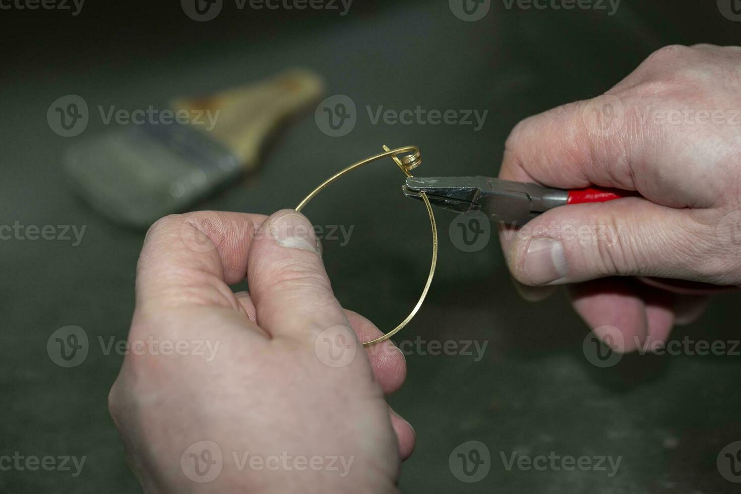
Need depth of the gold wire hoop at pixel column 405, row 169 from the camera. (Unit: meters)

0.332

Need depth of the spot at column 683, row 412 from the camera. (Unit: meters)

0.390

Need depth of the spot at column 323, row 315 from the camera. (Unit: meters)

0.270

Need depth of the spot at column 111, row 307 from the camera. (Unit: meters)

0.409

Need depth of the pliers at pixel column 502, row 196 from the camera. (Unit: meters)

0.320

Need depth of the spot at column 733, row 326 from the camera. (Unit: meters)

0.416

